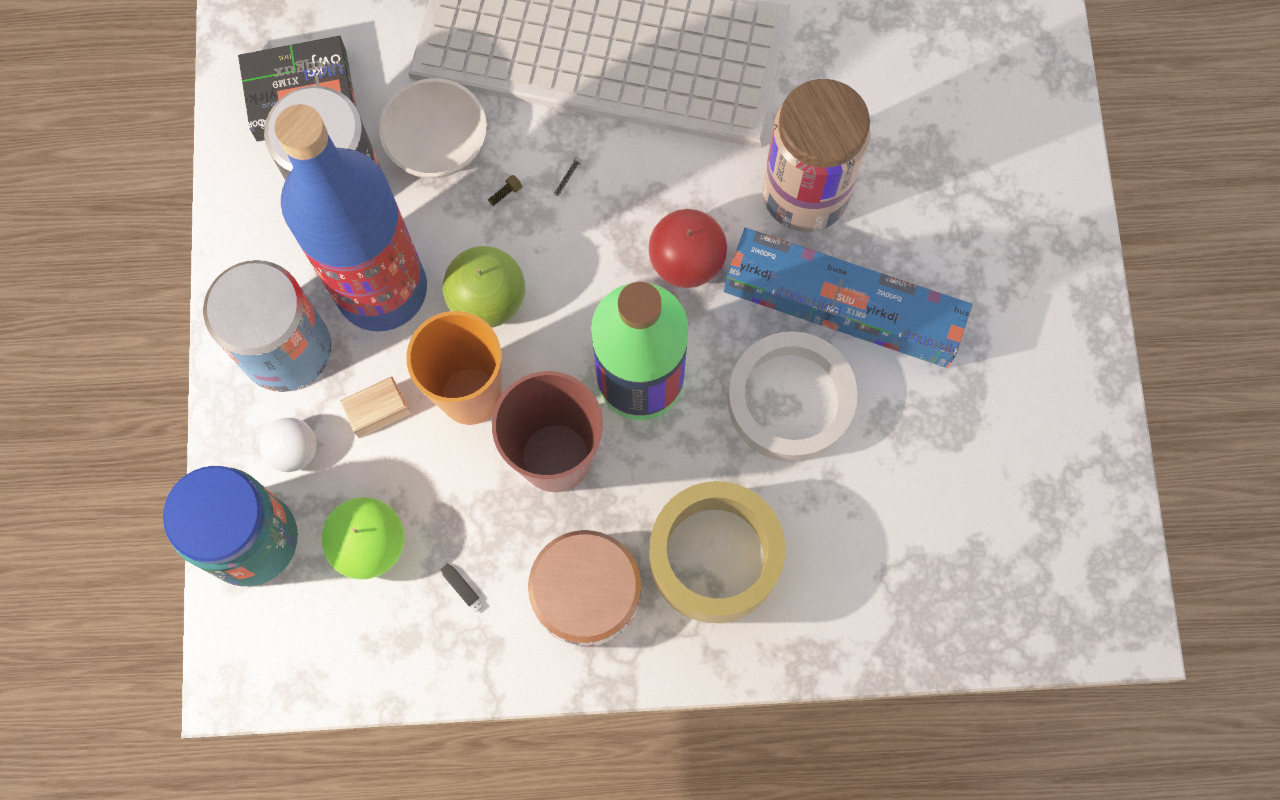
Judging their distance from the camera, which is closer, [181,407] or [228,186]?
[228,186]

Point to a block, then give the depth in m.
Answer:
(375,407), 1.177 m

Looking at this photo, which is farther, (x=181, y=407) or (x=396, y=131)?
(x=181, y=407)

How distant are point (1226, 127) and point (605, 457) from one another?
1.242 metres

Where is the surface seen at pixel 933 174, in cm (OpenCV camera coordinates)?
(24.4, -18.7, 125.2)

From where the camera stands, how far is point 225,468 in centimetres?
107.4

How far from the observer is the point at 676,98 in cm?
125.2

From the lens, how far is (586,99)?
1255 mm

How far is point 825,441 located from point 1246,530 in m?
0.956

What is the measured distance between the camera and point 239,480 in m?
1.071

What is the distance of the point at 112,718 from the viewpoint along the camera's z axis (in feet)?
6.011

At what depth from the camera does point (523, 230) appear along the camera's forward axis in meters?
1.240

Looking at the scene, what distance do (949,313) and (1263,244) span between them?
39.38 inches

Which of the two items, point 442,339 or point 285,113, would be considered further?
point 442,339

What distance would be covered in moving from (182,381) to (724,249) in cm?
100.1

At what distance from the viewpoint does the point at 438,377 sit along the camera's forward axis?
118.0cm

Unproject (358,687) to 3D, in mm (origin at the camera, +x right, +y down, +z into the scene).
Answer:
(-214, 218, 1145)

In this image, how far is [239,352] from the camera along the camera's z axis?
3.615 ft
